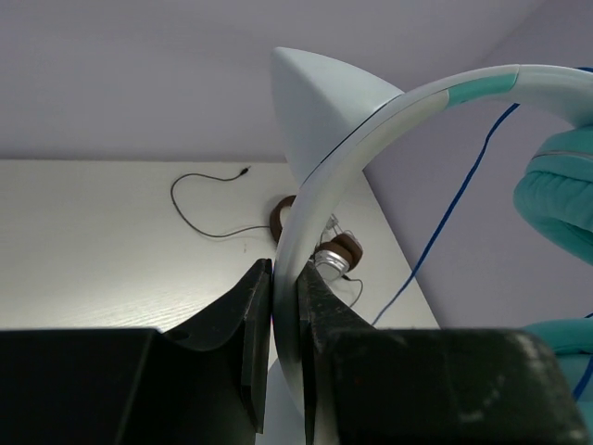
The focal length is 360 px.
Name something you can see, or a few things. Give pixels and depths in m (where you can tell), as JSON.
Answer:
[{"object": "pale band", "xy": [371, 120]}, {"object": "teal earcup", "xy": [561, 185], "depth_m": 0.125}]

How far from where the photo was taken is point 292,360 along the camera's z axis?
11.9 centimetres

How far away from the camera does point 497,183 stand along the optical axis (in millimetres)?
771

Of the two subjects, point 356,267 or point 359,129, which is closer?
point 359,129

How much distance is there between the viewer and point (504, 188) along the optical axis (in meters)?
0.76

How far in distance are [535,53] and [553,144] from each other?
0.73m

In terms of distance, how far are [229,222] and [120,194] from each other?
187 mm

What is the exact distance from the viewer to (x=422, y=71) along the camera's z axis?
723 mm

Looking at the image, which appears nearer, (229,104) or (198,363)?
(198,363)

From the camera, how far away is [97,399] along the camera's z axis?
3.0cm

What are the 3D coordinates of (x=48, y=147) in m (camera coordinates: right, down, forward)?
(-0.362, -0.115, 0.519)

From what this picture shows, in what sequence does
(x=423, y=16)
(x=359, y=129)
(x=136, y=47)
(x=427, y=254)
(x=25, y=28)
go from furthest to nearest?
(x=427, y=254), (x=423, y=16), (x=136, y=47), (x=25, y=28), (x=359, y=129)

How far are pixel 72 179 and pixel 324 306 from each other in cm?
57.0

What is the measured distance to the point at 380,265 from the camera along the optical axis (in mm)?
860

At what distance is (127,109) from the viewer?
1.689 feet

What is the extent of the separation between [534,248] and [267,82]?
618 millimetres

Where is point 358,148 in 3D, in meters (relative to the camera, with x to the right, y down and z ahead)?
(0.018, -0.025, 0.113)

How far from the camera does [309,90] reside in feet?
0.39
